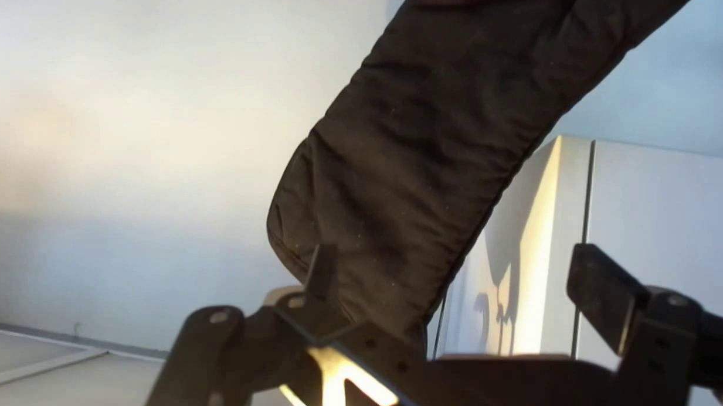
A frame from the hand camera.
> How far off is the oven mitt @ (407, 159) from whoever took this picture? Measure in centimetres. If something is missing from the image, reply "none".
approximately 27.1 centimeters
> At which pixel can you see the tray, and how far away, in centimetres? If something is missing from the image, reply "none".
none
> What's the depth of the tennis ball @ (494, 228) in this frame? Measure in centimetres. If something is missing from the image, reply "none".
none
